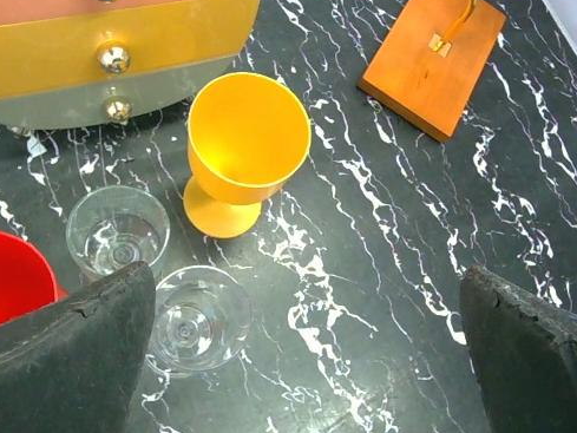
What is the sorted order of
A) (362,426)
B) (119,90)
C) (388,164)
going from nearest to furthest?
(119,90) < (362,426) < (388,164)

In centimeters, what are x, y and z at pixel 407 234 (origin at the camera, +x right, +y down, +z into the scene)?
(12.8, 1.9, 53.9)

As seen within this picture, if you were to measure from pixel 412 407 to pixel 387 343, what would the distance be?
65 millimetres

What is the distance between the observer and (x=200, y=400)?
444 millimetres

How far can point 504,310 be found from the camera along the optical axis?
11.4 centimetres

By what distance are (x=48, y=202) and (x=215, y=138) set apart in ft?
0.55

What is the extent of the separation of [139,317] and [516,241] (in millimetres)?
529

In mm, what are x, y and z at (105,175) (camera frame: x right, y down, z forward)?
(-167, -38, 477)

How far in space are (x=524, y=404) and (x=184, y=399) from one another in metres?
0.38

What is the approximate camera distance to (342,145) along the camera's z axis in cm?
54.9

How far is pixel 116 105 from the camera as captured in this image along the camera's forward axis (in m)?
0.43

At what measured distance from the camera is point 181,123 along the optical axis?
50.9 cm

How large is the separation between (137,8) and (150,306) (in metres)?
0.26

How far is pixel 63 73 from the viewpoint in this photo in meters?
0.37

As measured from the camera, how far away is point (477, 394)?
509mm

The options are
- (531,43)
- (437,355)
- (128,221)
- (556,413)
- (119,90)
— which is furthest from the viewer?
(531,43)

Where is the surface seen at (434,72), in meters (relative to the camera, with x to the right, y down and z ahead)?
(0.171, -0.167, 0.584)

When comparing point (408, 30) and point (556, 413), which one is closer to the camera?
point (556, 413)

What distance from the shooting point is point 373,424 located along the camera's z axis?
0.47 meters

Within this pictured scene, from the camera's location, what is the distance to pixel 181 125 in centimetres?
50.8

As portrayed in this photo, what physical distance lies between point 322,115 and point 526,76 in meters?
0.30

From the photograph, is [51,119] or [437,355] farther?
[437,355]

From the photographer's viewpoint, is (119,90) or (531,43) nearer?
(119,90)
